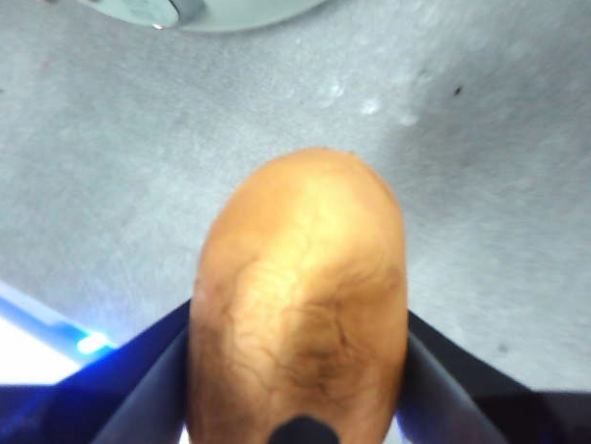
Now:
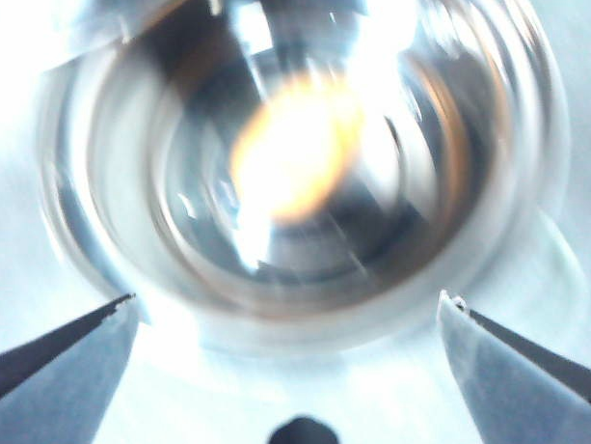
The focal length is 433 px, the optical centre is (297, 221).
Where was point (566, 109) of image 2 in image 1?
out of view
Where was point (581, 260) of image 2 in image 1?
out of view
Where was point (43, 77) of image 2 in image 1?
out of view
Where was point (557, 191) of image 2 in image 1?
out of view
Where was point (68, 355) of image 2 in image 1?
out of view
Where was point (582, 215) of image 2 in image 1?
out of view
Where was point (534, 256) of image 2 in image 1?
out of view
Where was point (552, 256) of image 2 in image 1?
out of view
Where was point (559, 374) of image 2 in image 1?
on the gripper
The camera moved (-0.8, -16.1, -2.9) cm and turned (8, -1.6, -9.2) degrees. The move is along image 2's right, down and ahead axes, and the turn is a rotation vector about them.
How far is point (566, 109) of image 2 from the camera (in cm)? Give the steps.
Match in image 1: out of view, so can't triangulate
Estimated depth ~ 31.9 cm
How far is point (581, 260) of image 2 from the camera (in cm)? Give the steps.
Match in image 1: out of view, so can't triangulate
Estimated depth ~ 31.4 cm
